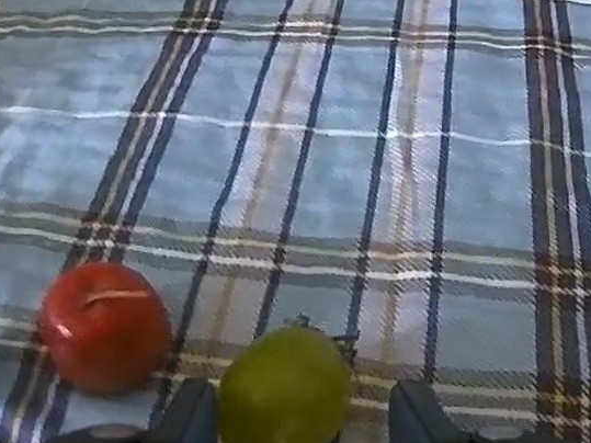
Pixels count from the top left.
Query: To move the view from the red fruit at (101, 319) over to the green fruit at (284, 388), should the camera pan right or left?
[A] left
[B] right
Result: B
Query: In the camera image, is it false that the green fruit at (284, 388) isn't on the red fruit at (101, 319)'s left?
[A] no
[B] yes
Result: A
